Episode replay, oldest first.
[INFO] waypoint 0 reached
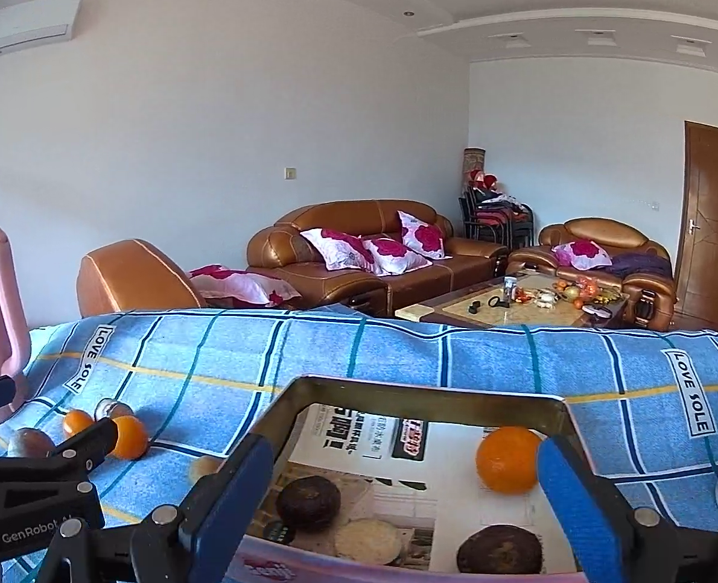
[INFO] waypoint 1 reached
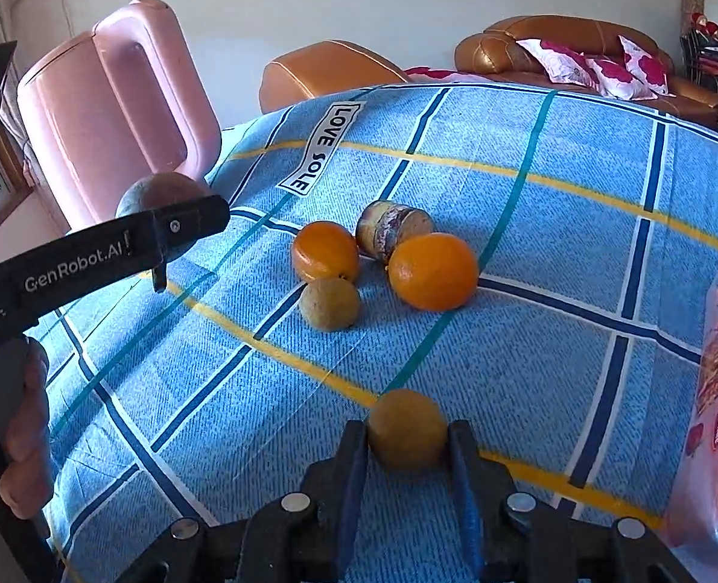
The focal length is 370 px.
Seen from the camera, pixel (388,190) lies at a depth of 0.24 meters.
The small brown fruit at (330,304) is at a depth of 0.17 meters.
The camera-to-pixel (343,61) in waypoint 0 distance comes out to 2.82 meters.
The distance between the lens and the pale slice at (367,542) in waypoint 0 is 0.14 meters.
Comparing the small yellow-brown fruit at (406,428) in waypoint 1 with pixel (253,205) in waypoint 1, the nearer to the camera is the small yellow-brown fruit at (406,428) in waypoint 1.
